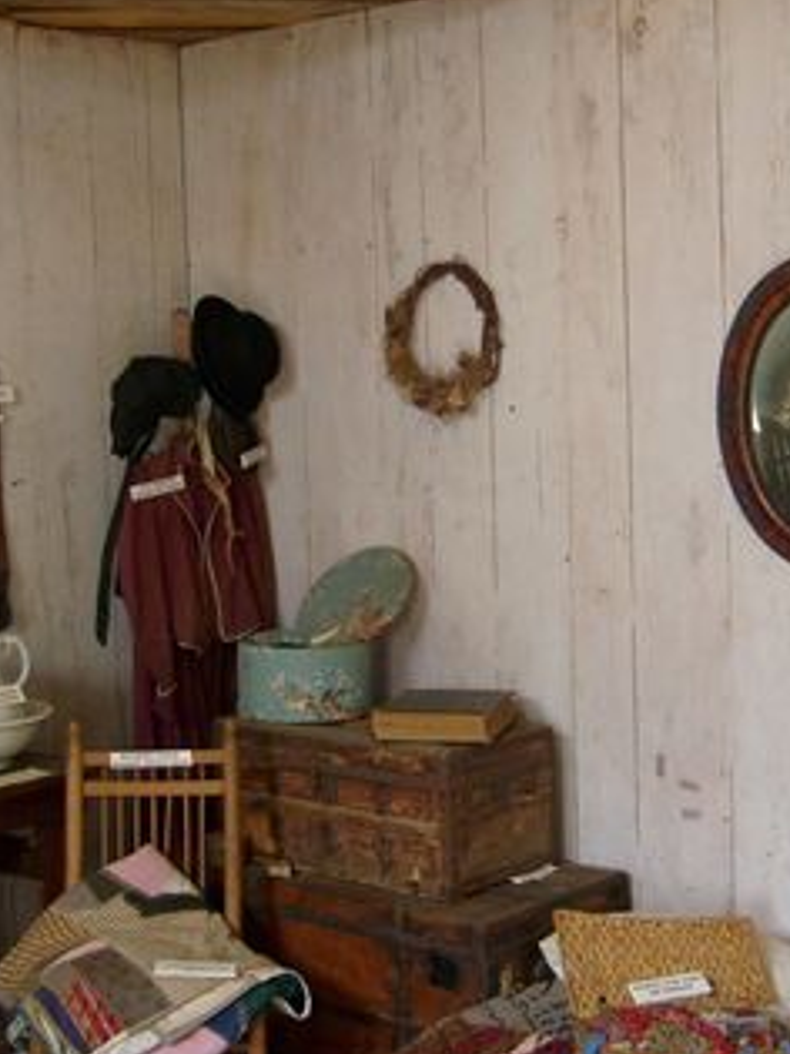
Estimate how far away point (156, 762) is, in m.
3.91
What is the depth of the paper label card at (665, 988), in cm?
339.8
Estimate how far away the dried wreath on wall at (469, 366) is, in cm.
425.0
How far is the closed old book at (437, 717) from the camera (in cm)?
388.8
